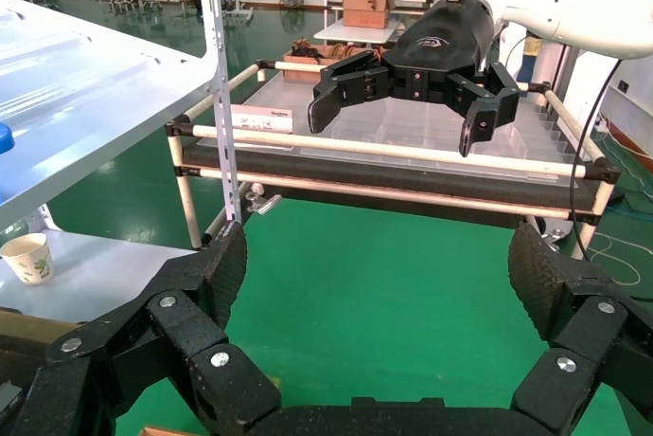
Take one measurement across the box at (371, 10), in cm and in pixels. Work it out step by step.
True span ≈ 33.3 cm
Edges: (344, 9), (389, 11)
Apparent span = √((389 - 344)² + (11 - 9)²) = 45 px
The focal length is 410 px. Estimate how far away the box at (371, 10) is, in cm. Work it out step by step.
Distance from the camera = focal length · true span / apparent span = 410 · 33.3 / 45 = 303.4 cm
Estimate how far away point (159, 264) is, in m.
0.835
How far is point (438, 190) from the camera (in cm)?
100.9
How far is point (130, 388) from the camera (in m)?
0.101
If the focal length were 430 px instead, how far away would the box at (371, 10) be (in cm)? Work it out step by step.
Distance from the camera = focal length · true span / apparent span = 430 · 33.3 / 45 = 318.2 cm
